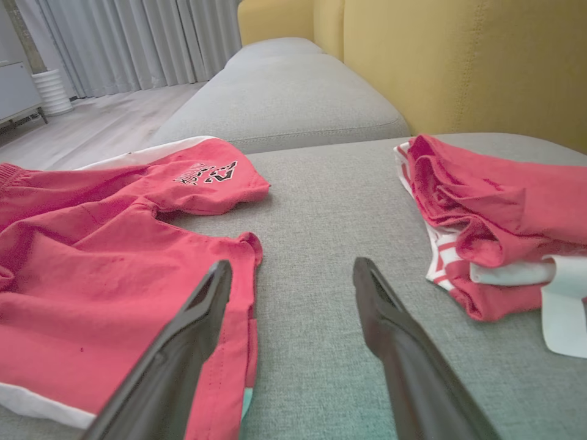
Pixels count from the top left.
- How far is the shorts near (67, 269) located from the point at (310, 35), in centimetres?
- about 270.0 cm
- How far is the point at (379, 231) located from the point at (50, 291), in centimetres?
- about 22.9 cm
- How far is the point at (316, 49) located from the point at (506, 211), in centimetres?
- about 173.9 cm
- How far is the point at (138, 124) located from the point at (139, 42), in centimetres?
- about 165.1 cm
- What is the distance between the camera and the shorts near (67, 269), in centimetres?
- about 19.2 cm
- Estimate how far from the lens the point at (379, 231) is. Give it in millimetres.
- about 226 mm
